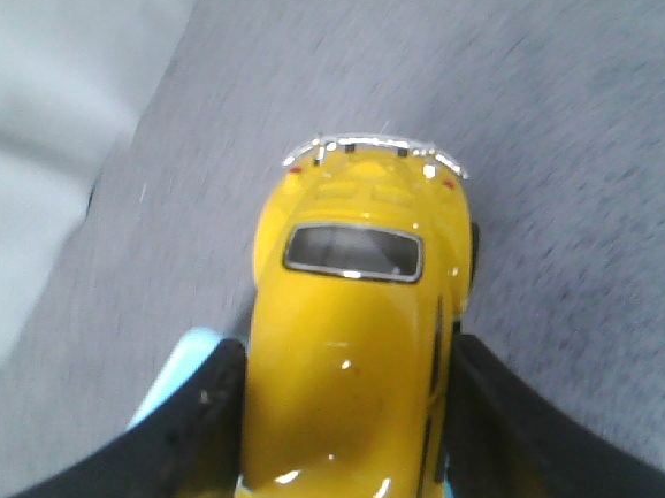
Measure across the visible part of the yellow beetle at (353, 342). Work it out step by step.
True size ≈ 3.6 cm
Opposite edges: (251, 334), (449, 351)
Size in the image = √((449 − 251)² + (351 − 334)²) = 199 px
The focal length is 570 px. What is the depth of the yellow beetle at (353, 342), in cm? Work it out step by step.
Depth = focal length × true size ÷ size in the image = 570 × 3.6 ÷ 199 = 10.3 cm
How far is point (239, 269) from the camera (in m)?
0.38
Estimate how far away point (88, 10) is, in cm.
35.9
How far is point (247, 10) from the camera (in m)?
0.41
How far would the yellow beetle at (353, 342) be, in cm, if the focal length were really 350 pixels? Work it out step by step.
Depth = focal length × true size ÷ size in the image = 350 × 3.6 ÷ 199 = 6.3 cm
